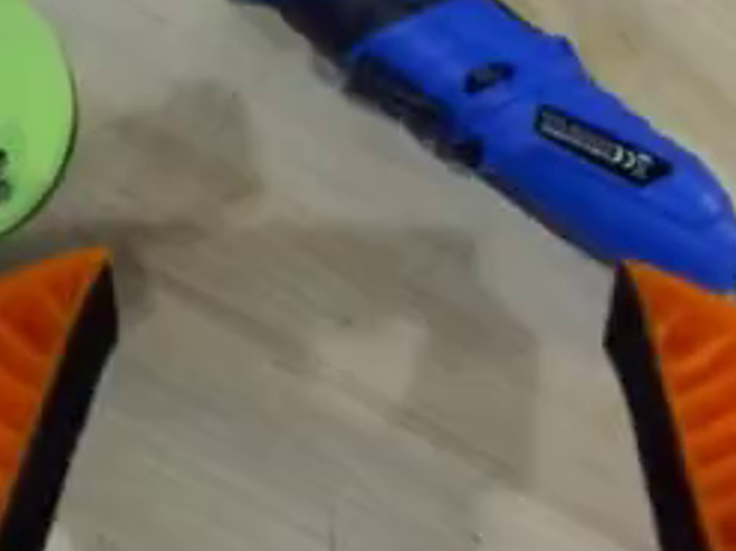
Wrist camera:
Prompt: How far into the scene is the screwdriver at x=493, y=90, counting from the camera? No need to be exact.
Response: 13 inches

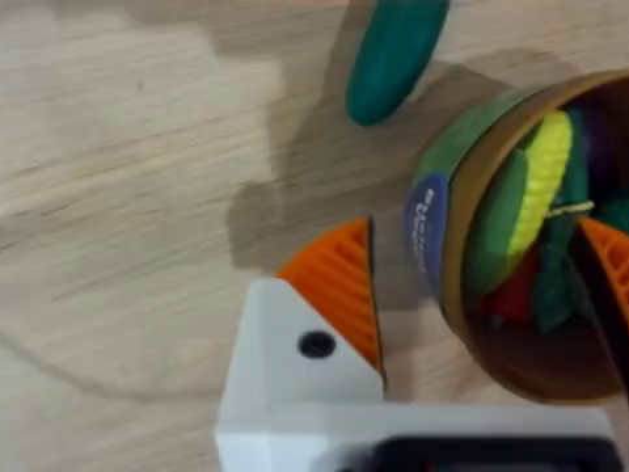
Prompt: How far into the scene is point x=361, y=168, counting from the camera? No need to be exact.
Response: 10 inches

